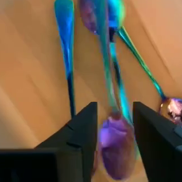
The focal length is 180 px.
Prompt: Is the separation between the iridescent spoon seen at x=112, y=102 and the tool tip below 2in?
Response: no

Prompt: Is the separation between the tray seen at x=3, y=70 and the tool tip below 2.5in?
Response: no

